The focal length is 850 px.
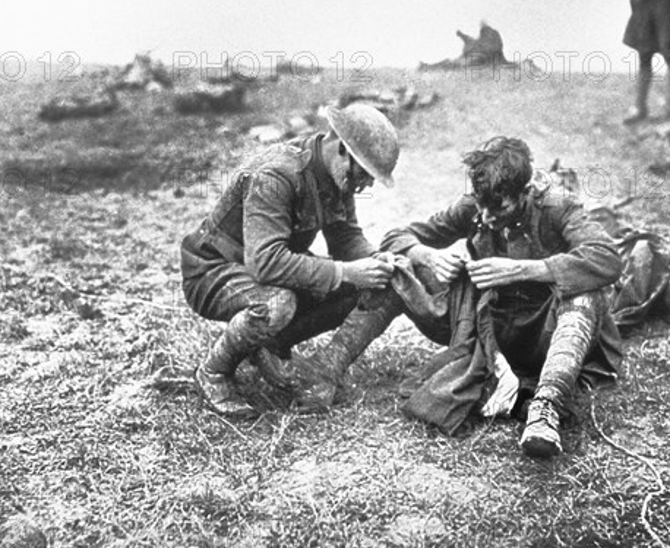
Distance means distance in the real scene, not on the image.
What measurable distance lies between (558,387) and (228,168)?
7.33 metres

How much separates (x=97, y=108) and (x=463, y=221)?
8.66 metres

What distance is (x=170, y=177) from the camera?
10.3 m

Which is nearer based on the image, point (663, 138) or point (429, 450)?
point (429, 450)

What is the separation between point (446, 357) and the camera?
14.7ft

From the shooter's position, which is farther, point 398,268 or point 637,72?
point 637,72

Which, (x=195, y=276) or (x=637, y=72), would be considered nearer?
(x=195, y=276)

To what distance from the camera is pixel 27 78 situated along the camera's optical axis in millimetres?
13564

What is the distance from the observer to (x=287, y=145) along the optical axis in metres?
4.45

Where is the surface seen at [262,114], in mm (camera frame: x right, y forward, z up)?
(-1043, 12283, 2292)

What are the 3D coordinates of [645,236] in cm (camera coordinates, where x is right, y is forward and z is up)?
(225, 622, 27)

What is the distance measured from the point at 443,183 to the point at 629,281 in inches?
167

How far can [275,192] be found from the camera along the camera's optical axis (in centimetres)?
422

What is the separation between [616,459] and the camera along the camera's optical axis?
155 inches

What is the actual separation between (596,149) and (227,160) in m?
4.65

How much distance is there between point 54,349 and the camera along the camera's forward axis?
5.46m

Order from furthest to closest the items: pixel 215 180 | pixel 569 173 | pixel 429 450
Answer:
pixel 215 180 → pixel 569 173 → pixel 429 450

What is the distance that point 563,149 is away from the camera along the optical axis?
1087cm

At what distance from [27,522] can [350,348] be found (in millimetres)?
1840

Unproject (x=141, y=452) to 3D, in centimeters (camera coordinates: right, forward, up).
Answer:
(-92, 403, -85)

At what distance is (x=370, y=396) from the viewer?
4701mm

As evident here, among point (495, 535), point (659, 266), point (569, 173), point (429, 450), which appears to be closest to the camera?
point (495, 535)

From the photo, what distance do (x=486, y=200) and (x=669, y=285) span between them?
221 cm
